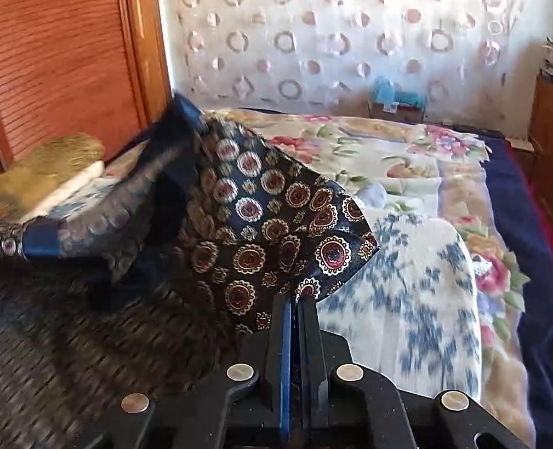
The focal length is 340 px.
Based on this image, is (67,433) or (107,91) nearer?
(67,433)

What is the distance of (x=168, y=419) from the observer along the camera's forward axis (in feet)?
0.213

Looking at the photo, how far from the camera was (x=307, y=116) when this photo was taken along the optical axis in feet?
4.652

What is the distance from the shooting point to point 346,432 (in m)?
0.066

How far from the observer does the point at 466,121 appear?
180.4 centimetres

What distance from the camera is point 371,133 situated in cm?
124.6

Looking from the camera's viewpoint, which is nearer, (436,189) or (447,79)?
(436,189)

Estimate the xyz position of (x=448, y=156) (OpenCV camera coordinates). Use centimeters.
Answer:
(59.1, -23.4, 106.9)

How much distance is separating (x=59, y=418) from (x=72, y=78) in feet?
3.826

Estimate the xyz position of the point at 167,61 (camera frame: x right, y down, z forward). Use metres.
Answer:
(-0.818, -1.197, 2.254)

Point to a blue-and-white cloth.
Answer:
(410, 280)

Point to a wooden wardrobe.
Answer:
(38, 28)

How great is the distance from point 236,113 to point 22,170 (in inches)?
46.02

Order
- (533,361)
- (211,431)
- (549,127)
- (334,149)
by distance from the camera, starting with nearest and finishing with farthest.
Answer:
(211,431) → (533,361) → (334,149) → (549,127)

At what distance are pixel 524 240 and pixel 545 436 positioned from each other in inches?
19.66

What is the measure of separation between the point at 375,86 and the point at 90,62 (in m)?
1.581

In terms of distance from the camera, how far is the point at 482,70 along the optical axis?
1601 mm

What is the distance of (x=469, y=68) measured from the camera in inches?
64.00

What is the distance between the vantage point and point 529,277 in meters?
0.583
